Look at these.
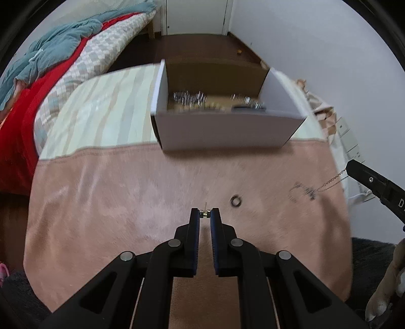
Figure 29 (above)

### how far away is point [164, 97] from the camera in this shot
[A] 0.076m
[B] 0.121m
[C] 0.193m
[C] 0.193m

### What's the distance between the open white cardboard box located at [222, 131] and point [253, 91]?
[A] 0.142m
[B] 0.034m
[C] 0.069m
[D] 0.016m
[A] 0.142m

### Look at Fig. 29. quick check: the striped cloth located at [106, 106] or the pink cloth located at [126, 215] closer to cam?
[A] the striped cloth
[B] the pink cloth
[B] the pink cloth

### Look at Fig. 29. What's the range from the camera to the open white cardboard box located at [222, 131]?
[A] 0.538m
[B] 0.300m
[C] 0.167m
[C] 0.167m

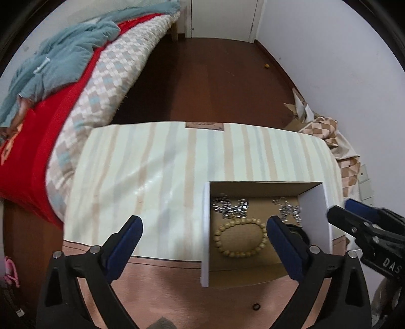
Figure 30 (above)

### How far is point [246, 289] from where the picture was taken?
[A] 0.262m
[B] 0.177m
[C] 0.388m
[B] 0.177m

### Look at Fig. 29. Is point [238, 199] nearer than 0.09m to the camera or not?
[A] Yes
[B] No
[B] No

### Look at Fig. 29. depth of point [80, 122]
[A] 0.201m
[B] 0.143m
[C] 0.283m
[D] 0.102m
[A] 0.201m

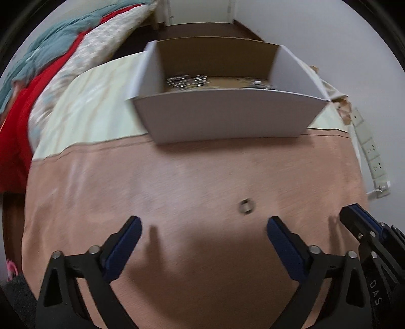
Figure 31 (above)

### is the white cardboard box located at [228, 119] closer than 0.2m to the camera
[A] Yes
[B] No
[A] Yes

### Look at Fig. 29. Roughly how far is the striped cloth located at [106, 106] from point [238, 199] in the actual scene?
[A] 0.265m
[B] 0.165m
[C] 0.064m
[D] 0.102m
[A] 0.265m

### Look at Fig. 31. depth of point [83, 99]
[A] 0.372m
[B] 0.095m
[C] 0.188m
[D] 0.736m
[C] 0.188m

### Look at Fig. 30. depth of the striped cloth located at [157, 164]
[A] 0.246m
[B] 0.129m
[A] 0.246m

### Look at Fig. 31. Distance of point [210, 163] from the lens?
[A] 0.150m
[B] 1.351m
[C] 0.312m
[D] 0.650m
[A] 0.150m

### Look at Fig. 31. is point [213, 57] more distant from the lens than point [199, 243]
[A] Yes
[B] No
[A] Yes

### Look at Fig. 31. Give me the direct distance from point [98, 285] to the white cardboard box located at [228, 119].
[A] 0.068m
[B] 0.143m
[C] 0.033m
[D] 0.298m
[B] 0.143m

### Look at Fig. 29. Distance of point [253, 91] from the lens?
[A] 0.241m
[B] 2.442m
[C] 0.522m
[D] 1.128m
[A] 0.241m

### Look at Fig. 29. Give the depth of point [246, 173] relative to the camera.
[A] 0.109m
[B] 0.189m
[B] 0.189m

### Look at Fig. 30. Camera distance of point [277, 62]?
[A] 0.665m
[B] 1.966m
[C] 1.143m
[C] 1.143m

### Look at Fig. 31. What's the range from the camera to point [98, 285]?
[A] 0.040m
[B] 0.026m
[A] 0.040m

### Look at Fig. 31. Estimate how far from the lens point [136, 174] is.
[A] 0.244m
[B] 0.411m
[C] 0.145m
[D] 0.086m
[C] 0.145m

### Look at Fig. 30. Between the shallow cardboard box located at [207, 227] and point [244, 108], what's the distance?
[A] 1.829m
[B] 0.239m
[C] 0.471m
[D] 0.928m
[D] 0.928m

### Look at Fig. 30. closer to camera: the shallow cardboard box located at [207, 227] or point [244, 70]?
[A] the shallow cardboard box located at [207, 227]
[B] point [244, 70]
[A] the shallow cardboard box located at [207, 227]

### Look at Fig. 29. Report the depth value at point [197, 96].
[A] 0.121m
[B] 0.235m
[B] 0.235m

